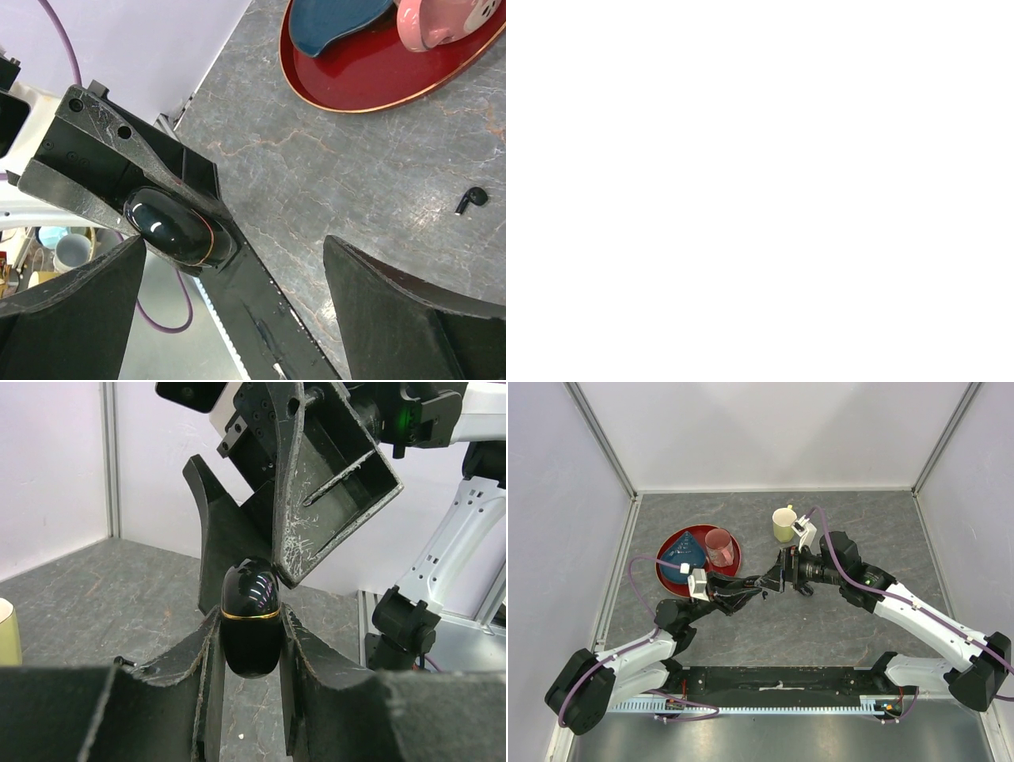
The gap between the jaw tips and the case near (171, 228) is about 1.1 inches.
